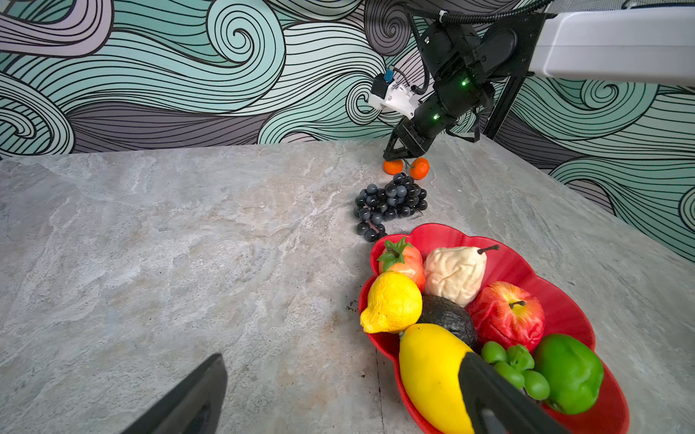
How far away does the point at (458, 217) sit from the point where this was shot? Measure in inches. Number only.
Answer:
17.9
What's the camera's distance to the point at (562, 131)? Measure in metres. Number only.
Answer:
0.657
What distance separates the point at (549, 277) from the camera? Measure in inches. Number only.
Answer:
14.9
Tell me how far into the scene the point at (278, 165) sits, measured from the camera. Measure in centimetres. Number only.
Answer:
50.0
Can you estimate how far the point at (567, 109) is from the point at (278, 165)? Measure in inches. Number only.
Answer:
29.9
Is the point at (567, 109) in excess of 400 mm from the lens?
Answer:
yep
